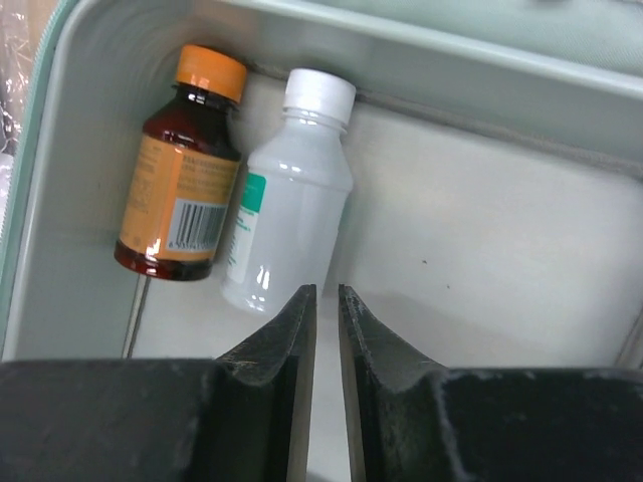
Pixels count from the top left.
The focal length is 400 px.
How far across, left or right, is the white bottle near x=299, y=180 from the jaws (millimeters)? From here, 10 millimeters to the left.
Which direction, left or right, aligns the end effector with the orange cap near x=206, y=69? Hmm, left.
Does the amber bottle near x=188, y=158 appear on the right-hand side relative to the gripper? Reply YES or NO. NO.
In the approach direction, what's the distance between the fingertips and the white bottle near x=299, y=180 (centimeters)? About 3.6 centimeters, forward only.
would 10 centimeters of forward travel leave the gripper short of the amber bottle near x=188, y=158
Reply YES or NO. NO.
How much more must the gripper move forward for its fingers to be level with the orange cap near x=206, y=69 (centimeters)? About 7.7 centimeters along the axis.
